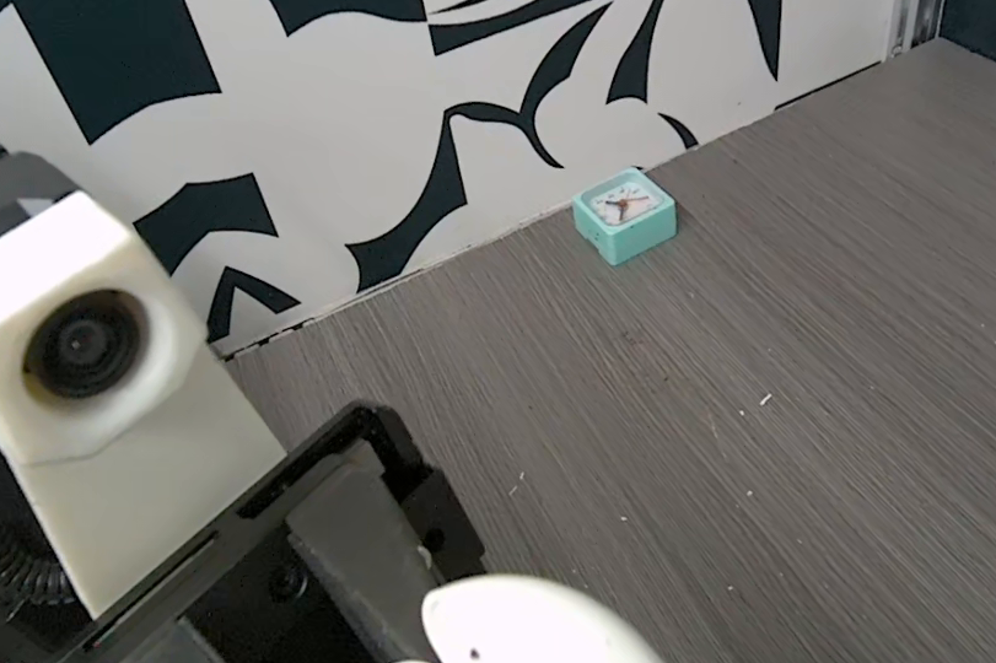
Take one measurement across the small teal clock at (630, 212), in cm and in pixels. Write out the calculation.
Real size ≈ 6.9 cm
Endpoints: (585, 236), (667, 194)
Apparent size = sqrt((667 - 585)^2 + (236 - 194)^2) = 92 px
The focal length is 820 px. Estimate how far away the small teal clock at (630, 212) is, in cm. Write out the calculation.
Distance from the camera = focal length * real size / apparent size = 820 * 6.9 / 92 = 61.5 cm
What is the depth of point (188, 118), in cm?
60.4
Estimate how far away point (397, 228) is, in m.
0.725
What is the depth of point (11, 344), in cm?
13.0
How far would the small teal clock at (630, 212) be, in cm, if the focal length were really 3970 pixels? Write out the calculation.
Distance from the camera = focal length * real size / apparent size = 3970 * 6.9 / 92 = 297.8 cm
